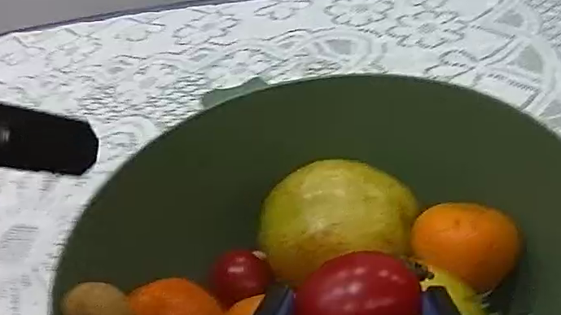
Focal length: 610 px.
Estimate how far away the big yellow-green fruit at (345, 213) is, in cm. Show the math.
Actual span: about 6.9 cm
Opposite edges: (257, 236), (414, 196)
Apparent span = sqrt((414 - 257)^2 + (236 - 196)^2) = 162 px
Distance = focal length * actual span / apparent span = 610 * 6.9 / 162 = 26.0 cm
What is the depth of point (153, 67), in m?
0.484
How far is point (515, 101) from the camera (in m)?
0.388
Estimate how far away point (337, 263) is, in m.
0.148
